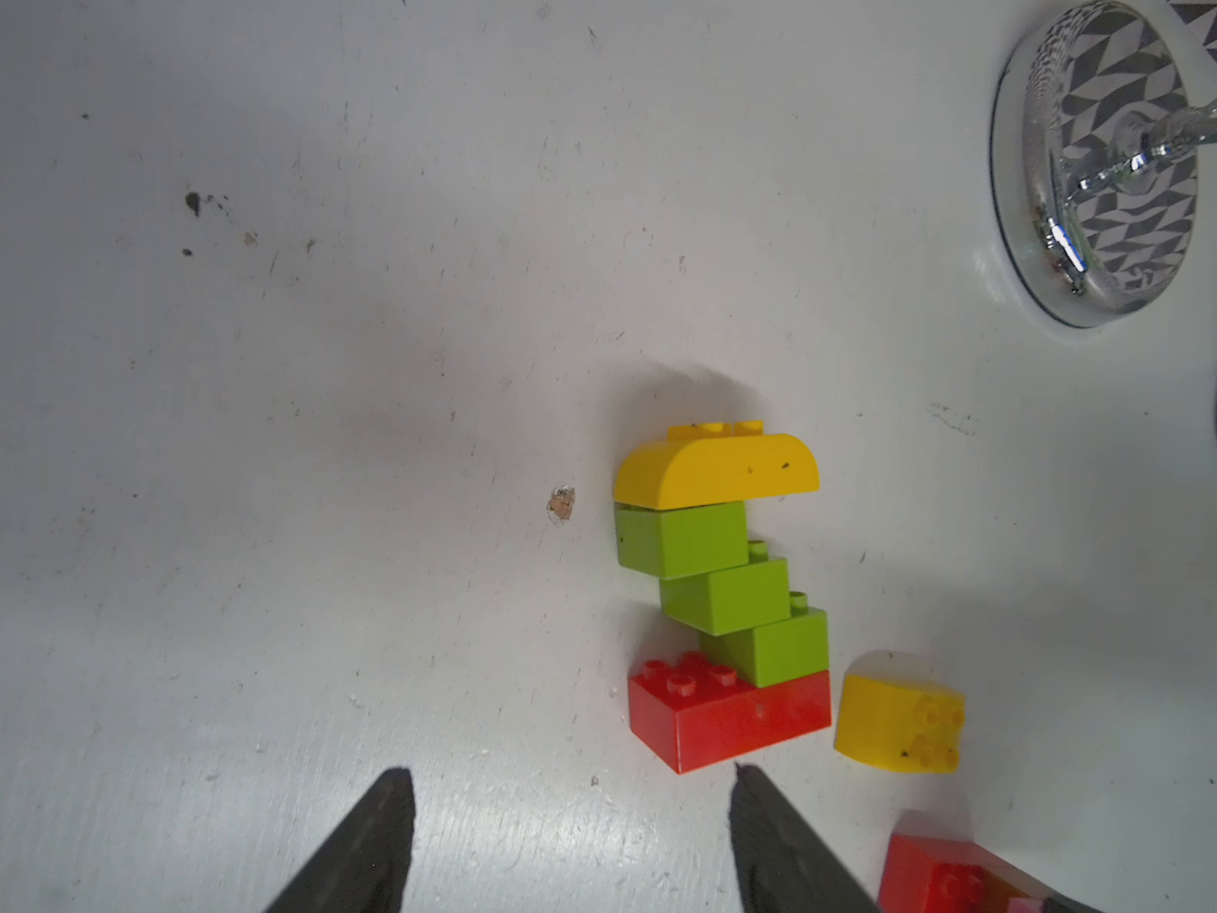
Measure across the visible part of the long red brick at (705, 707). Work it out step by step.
Actual size ≈ 7.1 cm
Opposite edges: (629, 725), (830, 680)
Size in the image = sqrt((830 - 629)^2 + (725 - 680)^2) = 206 px
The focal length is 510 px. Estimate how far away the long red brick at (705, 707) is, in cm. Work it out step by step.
Depth = focal length * actual size / size in the image = 510 * 7.1 / 206 = 17.6 cm
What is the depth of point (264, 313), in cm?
14.8
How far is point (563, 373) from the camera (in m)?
0.180
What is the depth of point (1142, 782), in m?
0.313
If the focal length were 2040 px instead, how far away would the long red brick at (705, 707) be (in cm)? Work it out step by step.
Depth = focal length * actual size / size in the image = 2040 * 7.1 / 206 = 70.3 cm
